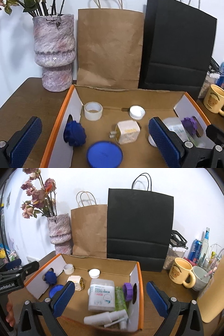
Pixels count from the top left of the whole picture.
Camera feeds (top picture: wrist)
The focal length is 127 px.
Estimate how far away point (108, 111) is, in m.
0.327
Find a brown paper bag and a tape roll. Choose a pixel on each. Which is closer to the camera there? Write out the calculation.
Brown paper bag: at (109, 49), depth ≈ 36.4 cm
Tape roll: at (93, 110), depth ≈ 31.0 cm
Comparison: 31.0 < 36.4
Closer: tape roll
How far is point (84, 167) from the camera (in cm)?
18.8
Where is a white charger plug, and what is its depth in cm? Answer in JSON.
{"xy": [128, 132], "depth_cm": 22.2}
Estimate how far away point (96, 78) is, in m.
0.406
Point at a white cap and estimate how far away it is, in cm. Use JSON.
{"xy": [137, 112], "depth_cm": 30.6}
